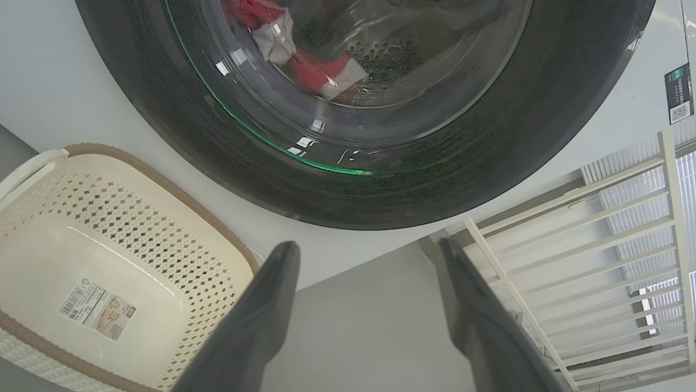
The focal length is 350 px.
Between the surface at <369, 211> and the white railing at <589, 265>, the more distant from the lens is the white railing at <589, 265>.
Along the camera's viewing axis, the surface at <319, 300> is 87.5 cm out.
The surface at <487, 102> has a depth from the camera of 36.2 cm.
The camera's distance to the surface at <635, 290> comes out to 189.9 cm.
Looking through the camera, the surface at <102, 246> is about 51.3 cm away.
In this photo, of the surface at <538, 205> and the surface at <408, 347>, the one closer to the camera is the surface at <408, 347>.
